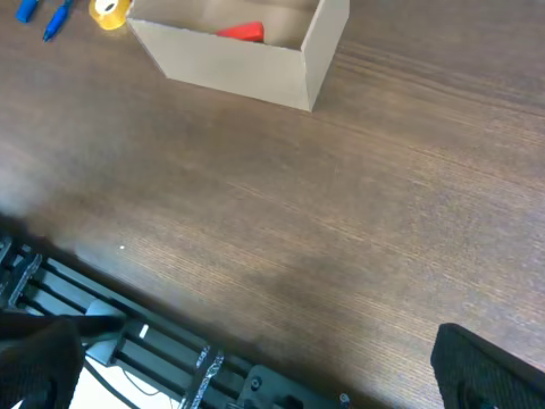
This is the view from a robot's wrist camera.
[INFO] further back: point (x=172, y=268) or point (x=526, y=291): Point (x=172, y=268)
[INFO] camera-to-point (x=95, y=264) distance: 403 mm
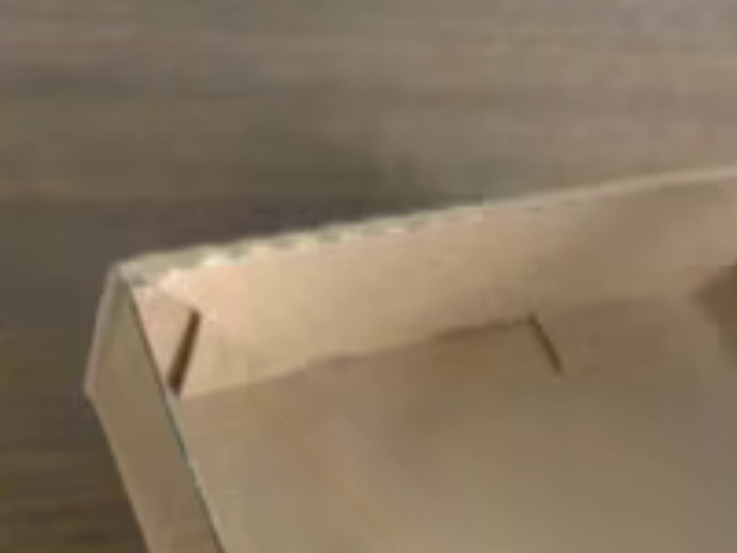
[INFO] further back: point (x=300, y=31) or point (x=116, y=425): Point (x=300, y=31)
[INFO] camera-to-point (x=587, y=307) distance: 299 mm
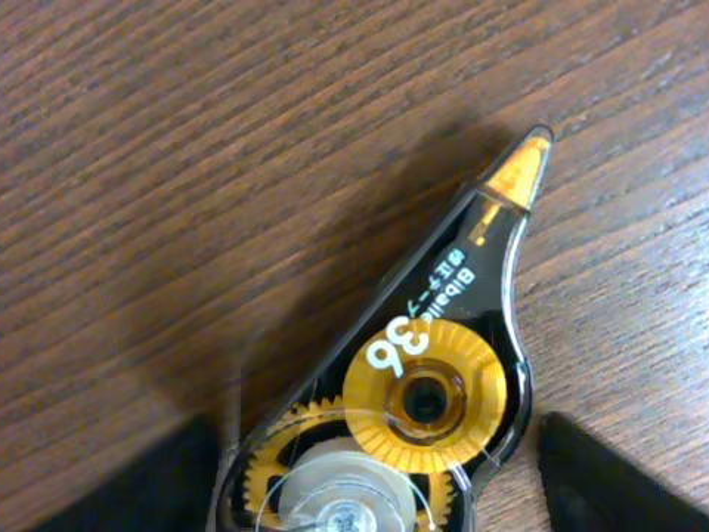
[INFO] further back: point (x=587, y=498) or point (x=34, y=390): Point (x=34, y=390)
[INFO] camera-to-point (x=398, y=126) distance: 88 mm
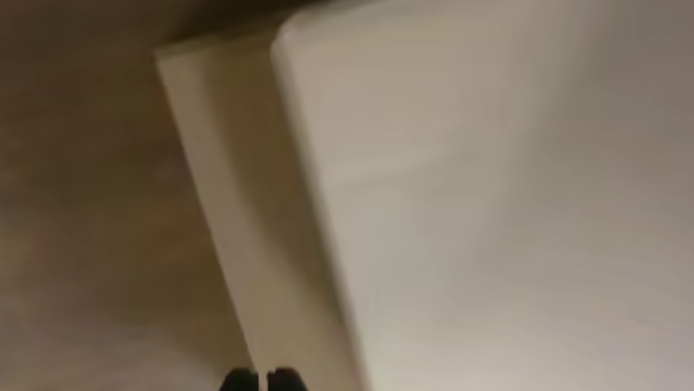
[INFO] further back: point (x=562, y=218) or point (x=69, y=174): Point (x=69, y=174)
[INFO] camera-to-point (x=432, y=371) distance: 113 mm
